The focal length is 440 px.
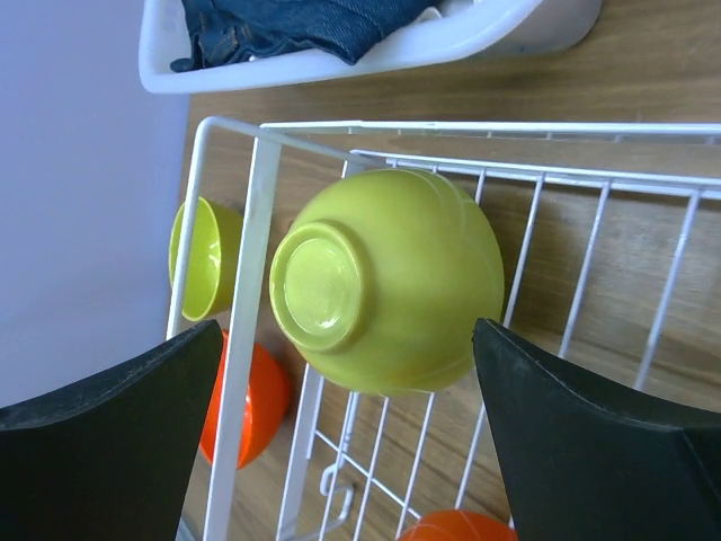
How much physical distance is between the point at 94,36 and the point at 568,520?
0.63 meters

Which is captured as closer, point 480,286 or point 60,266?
point 480,286

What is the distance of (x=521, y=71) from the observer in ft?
0.74

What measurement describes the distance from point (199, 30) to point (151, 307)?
1.369ft

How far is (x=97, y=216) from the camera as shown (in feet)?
1.79

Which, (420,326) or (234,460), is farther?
(234,460)

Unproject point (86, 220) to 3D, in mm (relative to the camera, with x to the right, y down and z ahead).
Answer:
(-341, -64, 538)

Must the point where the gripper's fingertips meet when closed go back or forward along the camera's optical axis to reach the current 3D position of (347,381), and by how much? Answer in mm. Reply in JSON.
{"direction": "forward", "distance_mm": 39}

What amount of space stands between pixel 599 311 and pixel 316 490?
0.855ft

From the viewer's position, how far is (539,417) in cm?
9.5

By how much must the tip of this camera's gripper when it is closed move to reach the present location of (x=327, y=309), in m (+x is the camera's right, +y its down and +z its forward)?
(-0.008, -0.005, 0.023)

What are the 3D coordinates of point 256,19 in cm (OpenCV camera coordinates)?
(-5.0, -11.9, 20.6)

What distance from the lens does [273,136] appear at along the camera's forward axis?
0.663 ft

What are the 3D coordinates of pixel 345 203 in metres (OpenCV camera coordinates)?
(-0.007, -0.028, 0.180)

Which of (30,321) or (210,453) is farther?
(30,321)

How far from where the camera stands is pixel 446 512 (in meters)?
0.20

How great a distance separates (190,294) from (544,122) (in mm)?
349

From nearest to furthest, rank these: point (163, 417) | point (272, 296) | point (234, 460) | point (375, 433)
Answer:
point (163, 417), point (272, 296), point (234, 460), point (375, 433)

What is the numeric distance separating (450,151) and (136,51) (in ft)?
1.53

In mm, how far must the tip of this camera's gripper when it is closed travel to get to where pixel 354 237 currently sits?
38

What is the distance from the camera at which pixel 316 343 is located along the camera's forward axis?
0.577ft

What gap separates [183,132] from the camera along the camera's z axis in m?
0.58

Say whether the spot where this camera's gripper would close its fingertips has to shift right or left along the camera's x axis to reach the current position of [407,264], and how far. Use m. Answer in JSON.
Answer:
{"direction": "right", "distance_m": 0.022}

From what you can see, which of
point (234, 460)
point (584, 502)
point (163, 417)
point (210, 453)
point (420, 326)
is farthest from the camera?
point (210, 453)

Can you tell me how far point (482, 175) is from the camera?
0.631ft

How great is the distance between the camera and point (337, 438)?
0.33 m

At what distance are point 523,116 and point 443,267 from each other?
109 mm
